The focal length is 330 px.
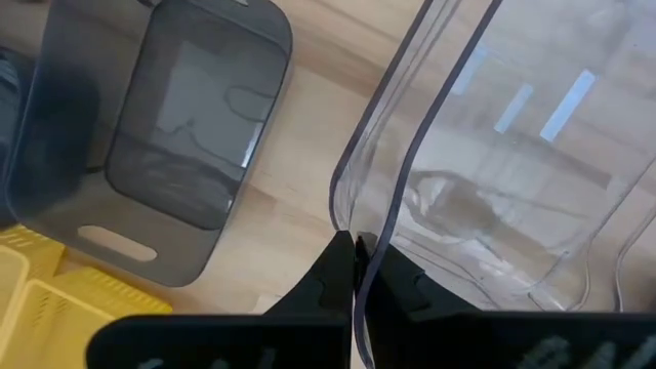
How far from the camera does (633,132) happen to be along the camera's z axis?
28.5 centimetres

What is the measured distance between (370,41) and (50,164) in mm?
259

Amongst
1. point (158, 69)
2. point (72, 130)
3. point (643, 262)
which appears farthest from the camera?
point (643, 262)

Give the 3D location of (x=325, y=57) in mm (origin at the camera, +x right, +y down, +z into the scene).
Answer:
(0, -105, 269)

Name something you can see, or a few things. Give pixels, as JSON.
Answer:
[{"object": "clear basket", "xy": [492, 154]}]

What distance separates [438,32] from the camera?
0.862ft

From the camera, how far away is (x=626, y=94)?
0.276m

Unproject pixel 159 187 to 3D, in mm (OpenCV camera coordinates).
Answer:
(-151, 0, 300)

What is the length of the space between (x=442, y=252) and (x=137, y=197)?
28.5 cm

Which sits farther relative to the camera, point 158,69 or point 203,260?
point 203,260

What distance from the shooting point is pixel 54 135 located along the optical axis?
233 millimetres

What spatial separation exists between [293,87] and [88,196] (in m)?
0.215

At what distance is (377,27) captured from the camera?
263 mm

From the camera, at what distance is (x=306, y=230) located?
302 millimetres

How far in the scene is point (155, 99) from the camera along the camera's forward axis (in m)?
0.283

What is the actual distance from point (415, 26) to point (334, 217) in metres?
0.172

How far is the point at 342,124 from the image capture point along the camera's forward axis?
0.280 meters

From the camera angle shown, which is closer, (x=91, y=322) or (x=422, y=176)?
(x=422, y=176)
